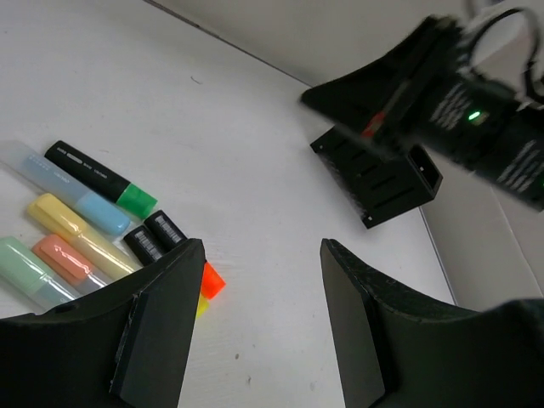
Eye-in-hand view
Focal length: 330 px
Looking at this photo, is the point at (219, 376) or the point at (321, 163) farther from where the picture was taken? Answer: It's the point at (321, 163).
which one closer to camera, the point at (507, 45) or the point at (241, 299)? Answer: Should be the point at (241, 299).
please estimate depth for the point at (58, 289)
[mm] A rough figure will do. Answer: That's 255 mm.
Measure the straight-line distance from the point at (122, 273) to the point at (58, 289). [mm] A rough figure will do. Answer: Just about 50 mm.
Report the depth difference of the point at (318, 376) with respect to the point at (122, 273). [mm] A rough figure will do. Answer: I'd say 103 mm.
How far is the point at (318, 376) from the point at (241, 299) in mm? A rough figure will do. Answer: Straight line: 134 mm.
